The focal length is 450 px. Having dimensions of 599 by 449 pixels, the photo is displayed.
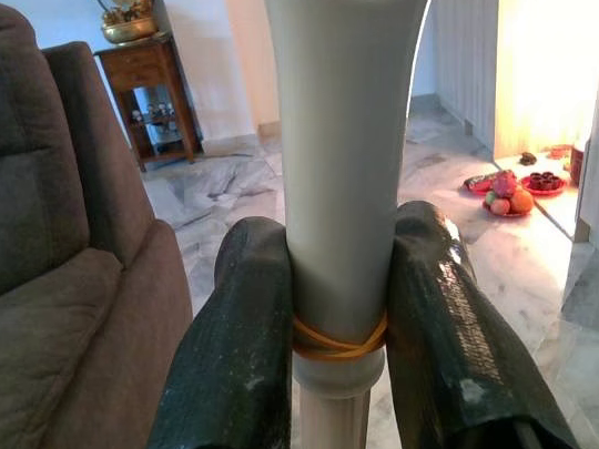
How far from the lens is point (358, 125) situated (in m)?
0.068

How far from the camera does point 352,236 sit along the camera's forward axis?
0.077 m

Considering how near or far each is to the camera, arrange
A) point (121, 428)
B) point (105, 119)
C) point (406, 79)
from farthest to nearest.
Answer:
point (105, 119), point (121, 428), point (406, 79)

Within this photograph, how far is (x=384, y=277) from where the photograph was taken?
84mm

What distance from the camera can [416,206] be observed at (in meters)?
0.110

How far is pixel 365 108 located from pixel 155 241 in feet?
2.956

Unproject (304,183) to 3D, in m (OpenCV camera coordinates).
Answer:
(0.001, -0.007, 0.077)

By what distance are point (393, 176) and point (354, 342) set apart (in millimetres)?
33

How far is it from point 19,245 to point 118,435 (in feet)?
1.193

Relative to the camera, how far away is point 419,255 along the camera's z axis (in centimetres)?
8.0

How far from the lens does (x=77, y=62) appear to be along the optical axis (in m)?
0.818

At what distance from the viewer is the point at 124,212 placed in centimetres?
85.0

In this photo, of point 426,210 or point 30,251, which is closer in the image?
point 426,210

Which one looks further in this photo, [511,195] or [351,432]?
[511,195]

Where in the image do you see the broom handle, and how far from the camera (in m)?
(337,194), 0.075 m

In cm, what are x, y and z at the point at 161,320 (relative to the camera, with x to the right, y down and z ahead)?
(-25.7, 17.9, 85.2)

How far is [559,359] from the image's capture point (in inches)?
42.53

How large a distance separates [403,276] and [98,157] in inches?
32.54
